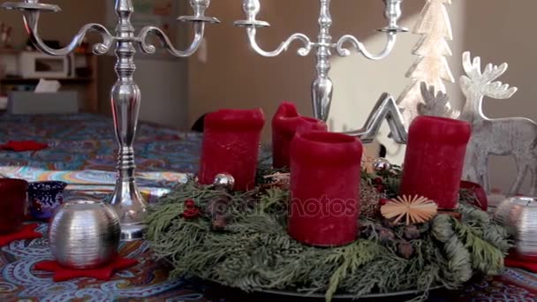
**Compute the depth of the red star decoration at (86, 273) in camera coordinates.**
About 0.822 m.

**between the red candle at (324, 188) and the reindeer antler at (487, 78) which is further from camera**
The reindeer antler.

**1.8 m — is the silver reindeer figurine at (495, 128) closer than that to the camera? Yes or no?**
Yes.

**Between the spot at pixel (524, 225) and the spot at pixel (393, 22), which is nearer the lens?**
The spot at pixel (524, 225).

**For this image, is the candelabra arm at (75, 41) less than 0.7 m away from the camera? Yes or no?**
No.

